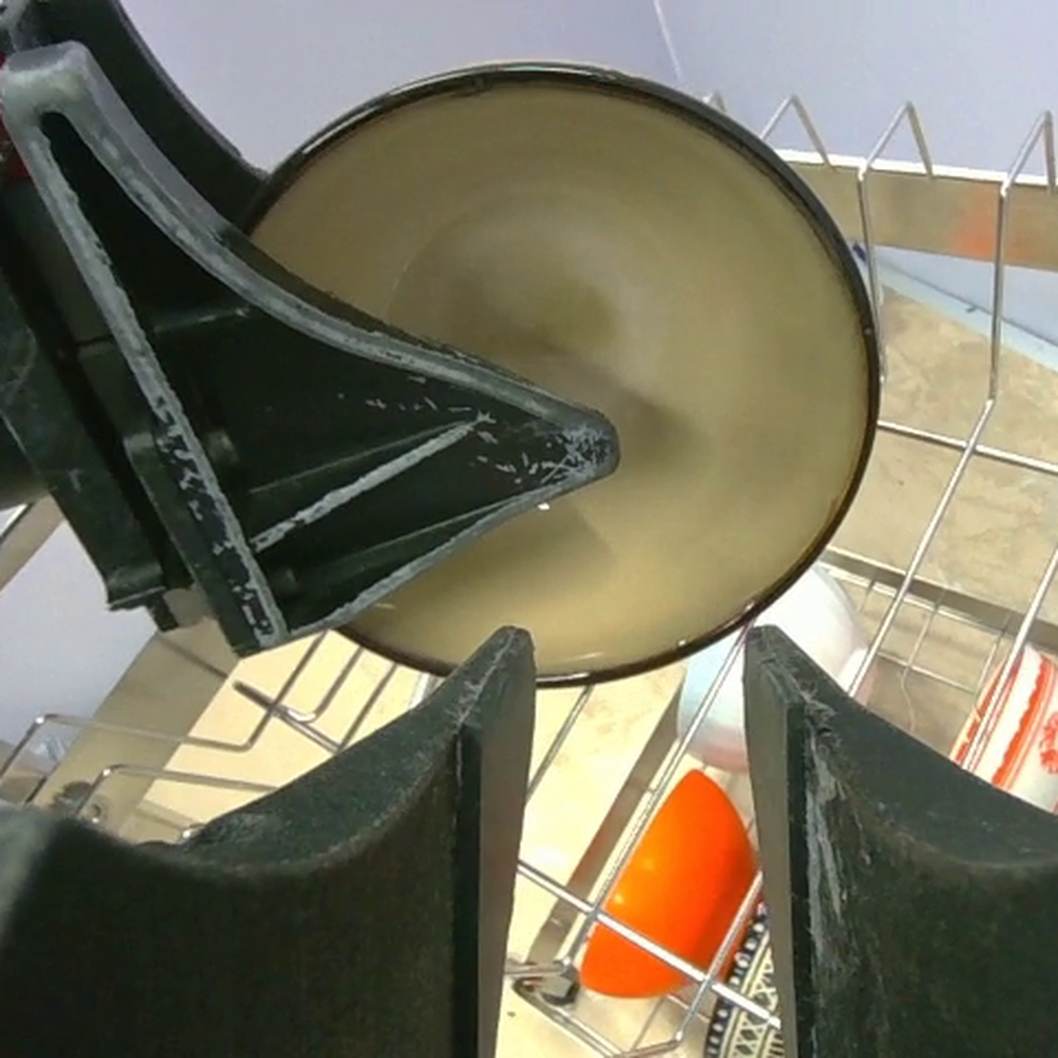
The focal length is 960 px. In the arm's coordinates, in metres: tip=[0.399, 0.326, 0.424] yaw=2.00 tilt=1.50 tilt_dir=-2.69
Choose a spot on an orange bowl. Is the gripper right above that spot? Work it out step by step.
Orange bowl: at (686, 880)
Going straight down, the gripper lands at: (925, 1020)
Gap right in the image ≈ -0.085 m
Gap up in the image ≈ 0.045 m
Image right, in the arm's axes = (cos(yaw), sin(yaw)) = (cos(2.00), sin(2.00)) = (-0.416, 0.909)
Image up, in the arm's axes = (-sin(yaw), cos(yaw)) = (-0.909, -0.416)
Move = gap right × image right + gap up × image up = -0.085 × (-0.416, 0.909) + 0.045 × (-0.909, -0.416) = (-0.006, -0.096) m
New position = tip + move = (0.399, 0.326) + (-0.006, -0.096) = (0.393, 0.230) m
Distance to move = √((-0.006)² + (-0.096)²) = 0.096 m
Lined up (within 0.02 m)? 0.096 ≥ 0.02, so no
